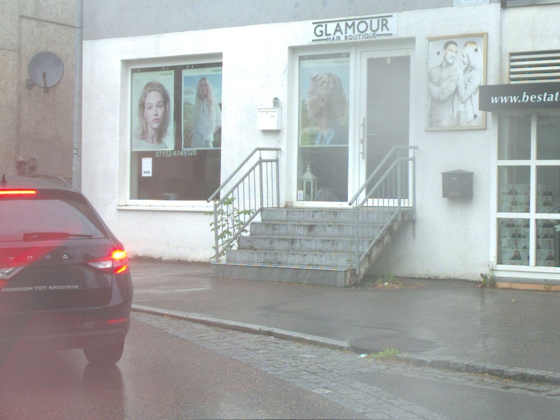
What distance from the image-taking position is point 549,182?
1565 centimetres

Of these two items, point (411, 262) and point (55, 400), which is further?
point (411, 262)

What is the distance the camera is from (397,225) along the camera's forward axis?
51.8ft

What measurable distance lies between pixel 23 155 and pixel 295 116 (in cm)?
682

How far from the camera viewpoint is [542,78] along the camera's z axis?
15.5 metres

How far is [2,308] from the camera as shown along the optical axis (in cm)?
813

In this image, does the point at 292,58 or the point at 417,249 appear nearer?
the point at 417,249

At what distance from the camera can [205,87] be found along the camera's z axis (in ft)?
62.4

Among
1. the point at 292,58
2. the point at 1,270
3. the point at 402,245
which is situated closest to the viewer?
the point at 1,270

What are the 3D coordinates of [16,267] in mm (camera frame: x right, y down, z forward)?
(-1768, 382, 8047)

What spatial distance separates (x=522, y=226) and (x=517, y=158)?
0.91 m

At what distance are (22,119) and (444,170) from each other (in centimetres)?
931

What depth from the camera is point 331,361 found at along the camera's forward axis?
32.9ft

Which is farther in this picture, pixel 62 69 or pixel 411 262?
pixel 62 69

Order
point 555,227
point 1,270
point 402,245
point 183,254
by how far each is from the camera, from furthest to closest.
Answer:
point 183,254
point 402,245
point 555,227
point 1,270

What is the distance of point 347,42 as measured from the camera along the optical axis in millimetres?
17189

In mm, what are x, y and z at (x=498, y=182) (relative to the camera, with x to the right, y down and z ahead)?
(2873, -360, 15758)

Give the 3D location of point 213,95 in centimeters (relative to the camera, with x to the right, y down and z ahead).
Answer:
(-104, -179, 1882)

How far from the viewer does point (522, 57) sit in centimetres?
1580

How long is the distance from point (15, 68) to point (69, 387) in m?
14.8

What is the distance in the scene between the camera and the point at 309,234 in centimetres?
1647

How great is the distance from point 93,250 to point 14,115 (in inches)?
567

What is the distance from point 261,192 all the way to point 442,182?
3036 millimetres
